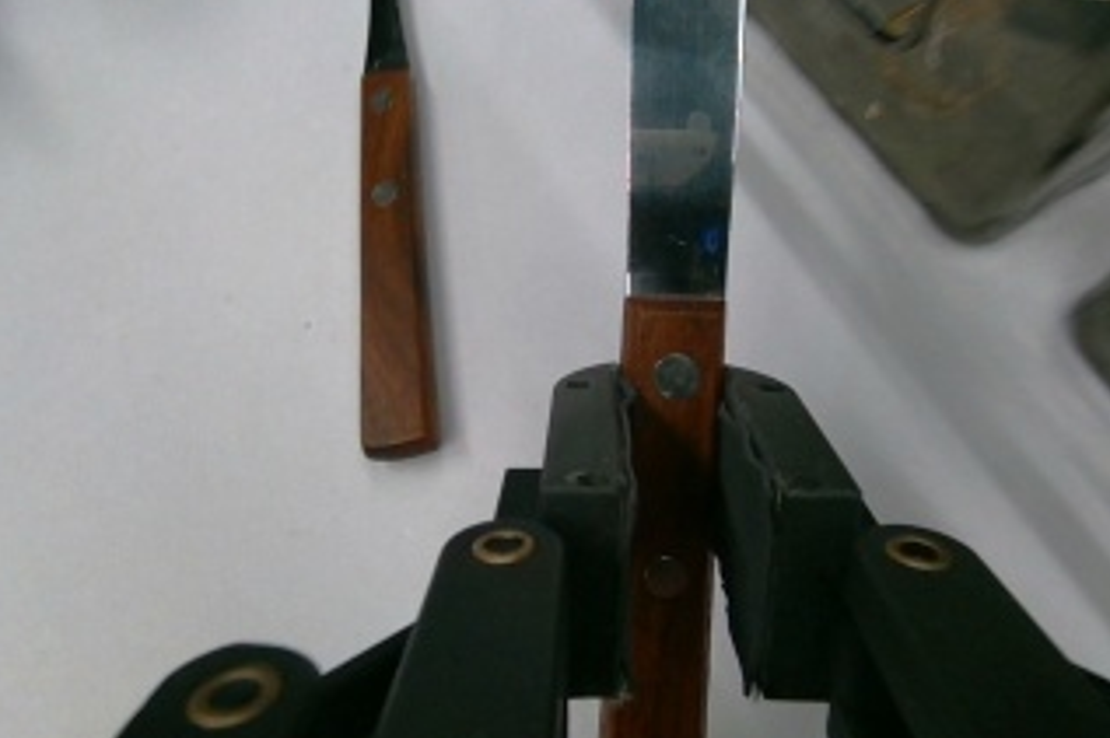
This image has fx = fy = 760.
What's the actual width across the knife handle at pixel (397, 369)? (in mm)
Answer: 14 millimeters, roughly.
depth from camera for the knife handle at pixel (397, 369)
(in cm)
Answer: 16 centimeters, roughly.
